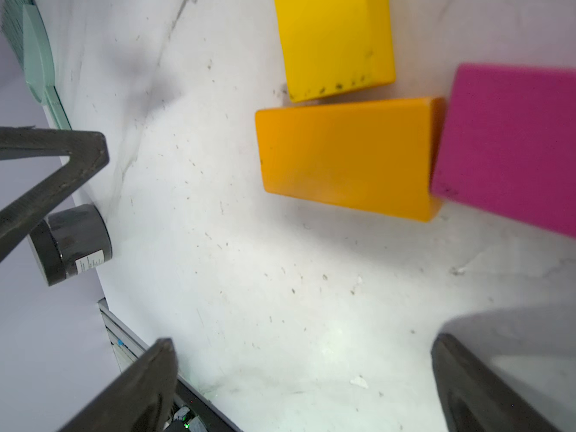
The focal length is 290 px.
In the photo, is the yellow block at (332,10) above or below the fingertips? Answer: above
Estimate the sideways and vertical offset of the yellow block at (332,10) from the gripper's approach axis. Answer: 0.7 cm right / 9.2 cm up
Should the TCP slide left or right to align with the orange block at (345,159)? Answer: right
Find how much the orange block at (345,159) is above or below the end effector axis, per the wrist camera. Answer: 5.7 cm up
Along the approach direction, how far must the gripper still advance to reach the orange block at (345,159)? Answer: 1.6 cm
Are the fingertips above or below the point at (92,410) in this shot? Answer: above
